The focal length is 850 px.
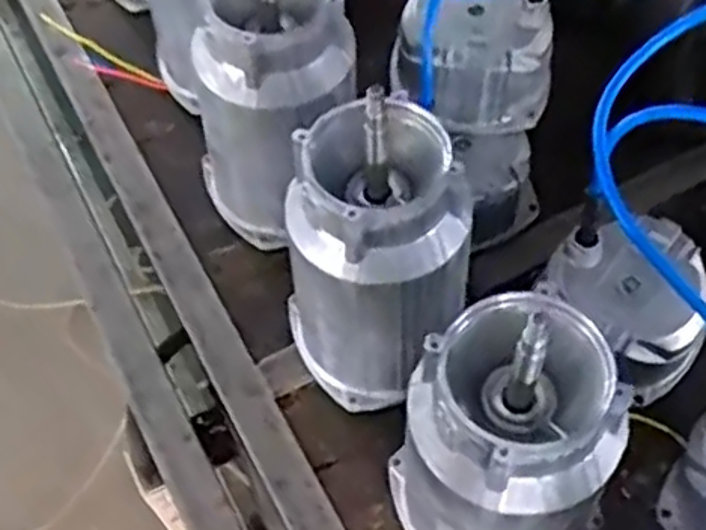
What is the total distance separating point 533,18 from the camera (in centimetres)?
68.2

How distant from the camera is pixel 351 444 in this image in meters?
0.639

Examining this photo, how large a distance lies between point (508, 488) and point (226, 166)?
355 millimetres

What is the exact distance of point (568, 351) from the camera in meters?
0.459

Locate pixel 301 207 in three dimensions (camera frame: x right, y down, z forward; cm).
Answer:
(-3.2, -3.5, 52.4)

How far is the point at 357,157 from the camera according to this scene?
0.544 m

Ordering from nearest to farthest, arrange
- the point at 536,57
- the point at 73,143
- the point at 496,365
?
the point at 496,365 → the point at 536,57 → the point at 73,143

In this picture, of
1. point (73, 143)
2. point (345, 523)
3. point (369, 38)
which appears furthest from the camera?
point (73, 143)

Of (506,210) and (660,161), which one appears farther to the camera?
(660,161)

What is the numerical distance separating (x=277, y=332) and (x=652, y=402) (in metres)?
0.297

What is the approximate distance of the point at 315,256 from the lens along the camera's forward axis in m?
0.534

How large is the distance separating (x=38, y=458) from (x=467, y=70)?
5.584 feet

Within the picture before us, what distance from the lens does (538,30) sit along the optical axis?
687 mm

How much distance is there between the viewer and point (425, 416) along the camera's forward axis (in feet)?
1.494

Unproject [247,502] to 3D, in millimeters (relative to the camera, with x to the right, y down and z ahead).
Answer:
(-151, 340, 1198)

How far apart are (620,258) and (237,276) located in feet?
1.031

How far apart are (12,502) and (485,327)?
1.968m

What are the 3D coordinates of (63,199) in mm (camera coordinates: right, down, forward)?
(-258, -58, 754)

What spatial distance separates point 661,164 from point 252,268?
381 millimetres

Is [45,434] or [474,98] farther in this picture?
[45,434]

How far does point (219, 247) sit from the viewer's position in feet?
2.434

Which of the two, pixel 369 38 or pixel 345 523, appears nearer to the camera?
pixel 345 523

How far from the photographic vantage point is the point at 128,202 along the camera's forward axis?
29.82 inches
